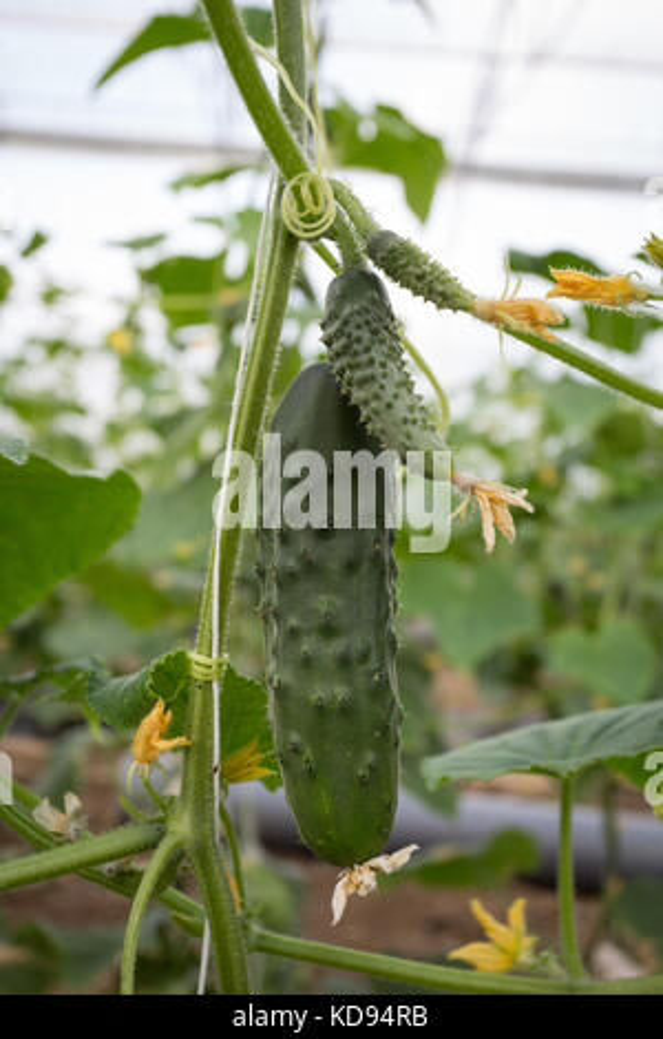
Before I do anything, I need to know how wide the green stem near (566, 885) is. [millimetres] A rough figure will do.
=> 5 mm
Confirm or deny: the cucumber near (330, 644) is wider than 70 mm. (yes/no)
=> no
Need depth of the cucumber near (330, 644) from the camera. [millimetres] A rough figure will do.
=> 440 mm
Which of these is closer to the viewer: the green stem near (566, 885) or the yellow flower near (597, 288)?
=> the yellow flower
Tell me how long the cucumber near (330, 644) is, end to end. [millimetres] A rough figure will do.
=> 134 mm
